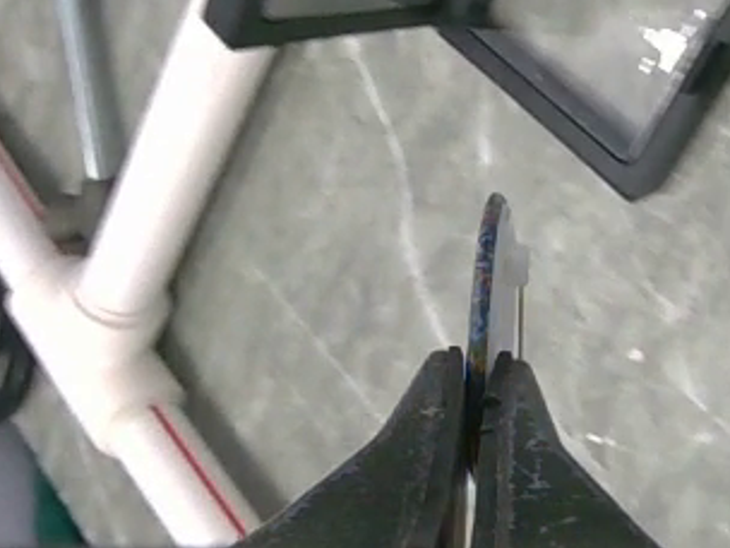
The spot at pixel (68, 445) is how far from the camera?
The camera is 0.455m from the spot at pixel (68, 445).
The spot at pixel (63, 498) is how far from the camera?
The camera is 0.470m from the spot at pixel (63, 498).
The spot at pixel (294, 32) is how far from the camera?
The camera is 0.218m from the spot at pixel (294, 32).
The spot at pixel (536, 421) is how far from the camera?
The camera is 0.111m from the spot at pixel (536, 421).
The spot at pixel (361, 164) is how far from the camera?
The camera is 0.295m from the spot at pixel (361, 164).
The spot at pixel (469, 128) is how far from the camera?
The camera is 0.263m from the spot at pixel (469, 128).
